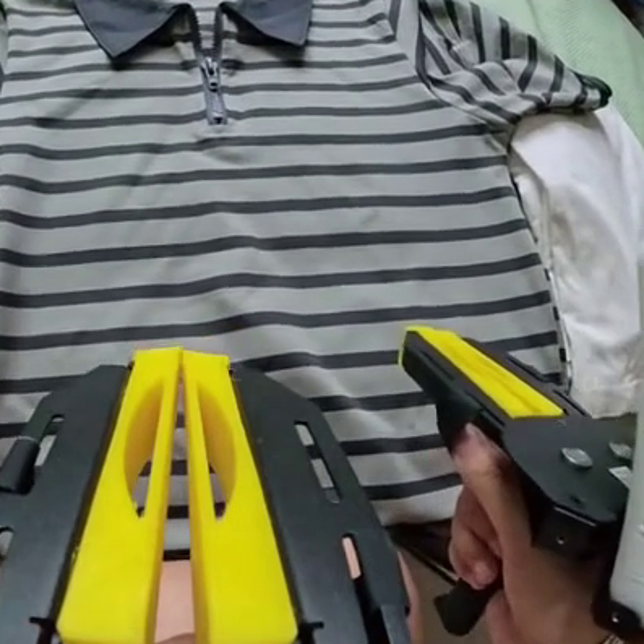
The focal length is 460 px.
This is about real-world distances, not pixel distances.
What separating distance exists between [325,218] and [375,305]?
0.090 m

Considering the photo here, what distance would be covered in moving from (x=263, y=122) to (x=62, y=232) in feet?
0.727

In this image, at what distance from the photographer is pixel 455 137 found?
1.509 ft

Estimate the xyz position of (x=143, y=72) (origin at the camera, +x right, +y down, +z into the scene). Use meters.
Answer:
(-0.166, -0.266, 0.413)

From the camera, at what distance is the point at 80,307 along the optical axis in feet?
1.089

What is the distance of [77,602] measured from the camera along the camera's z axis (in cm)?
5.3

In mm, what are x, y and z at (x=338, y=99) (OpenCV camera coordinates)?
(28, -233, 463)

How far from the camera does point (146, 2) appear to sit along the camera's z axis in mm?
425

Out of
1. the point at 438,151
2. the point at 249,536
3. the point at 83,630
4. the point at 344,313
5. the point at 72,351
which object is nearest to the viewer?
the point at 83,630

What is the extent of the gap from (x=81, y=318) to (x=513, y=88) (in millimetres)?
512

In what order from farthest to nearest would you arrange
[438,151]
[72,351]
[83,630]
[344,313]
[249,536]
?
[438,151] → [344,313] → [72,351] → [249,536] → [83,630]

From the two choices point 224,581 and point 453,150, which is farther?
point 453,150

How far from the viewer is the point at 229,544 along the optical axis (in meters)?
0.071

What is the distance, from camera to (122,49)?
40.0 centimetres

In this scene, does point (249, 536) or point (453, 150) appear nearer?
point (249, 536)

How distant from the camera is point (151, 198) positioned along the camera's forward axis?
0.375 meters

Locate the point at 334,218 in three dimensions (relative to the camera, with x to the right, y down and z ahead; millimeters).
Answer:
(14, -94, 416)

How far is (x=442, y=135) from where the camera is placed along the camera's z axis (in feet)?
1.512

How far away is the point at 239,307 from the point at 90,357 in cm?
12.6

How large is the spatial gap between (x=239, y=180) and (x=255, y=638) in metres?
0.395

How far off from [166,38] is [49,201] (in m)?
0.232

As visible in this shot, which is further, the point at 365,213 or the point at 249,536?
the point at 365,213

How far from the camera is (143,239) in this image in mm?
364
